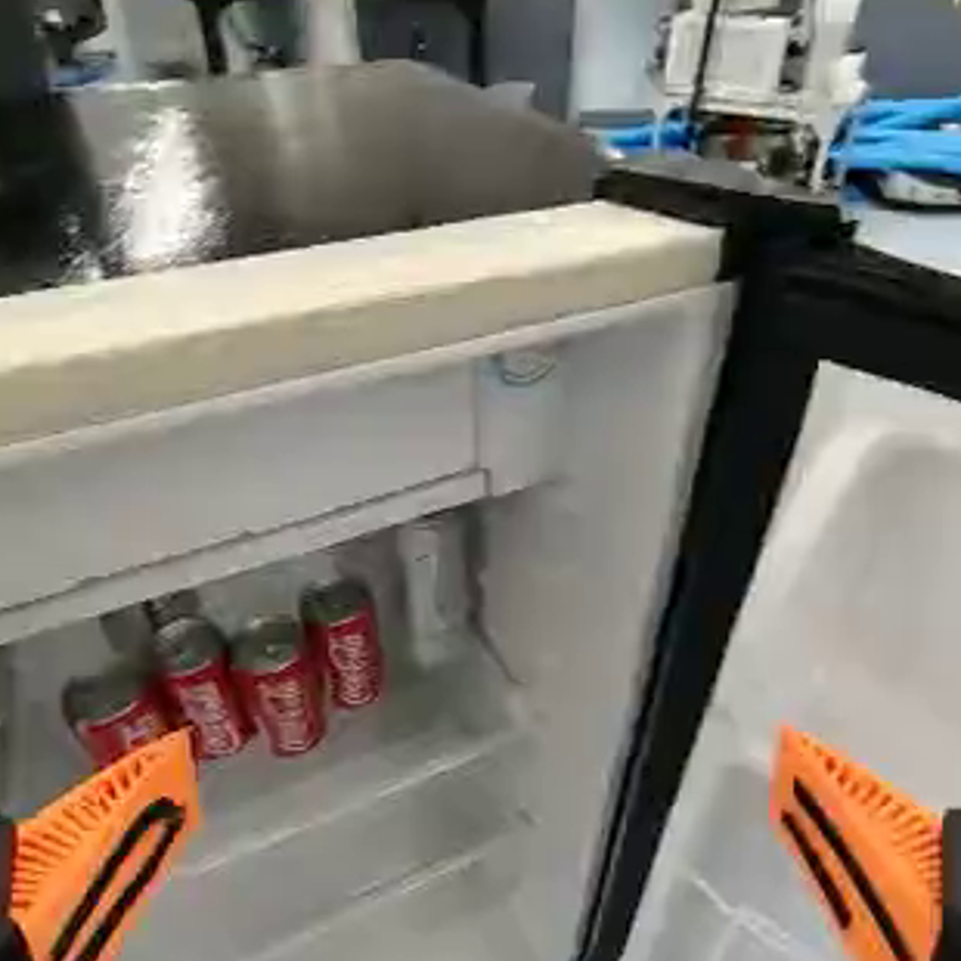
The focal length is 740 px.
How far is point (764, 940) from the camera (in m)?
0.39
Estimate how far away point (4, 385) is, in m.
0.18
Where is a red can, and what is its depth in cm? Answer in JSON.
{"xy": [339, 612], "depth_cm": 54.0}
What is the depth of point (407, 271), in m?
0.23
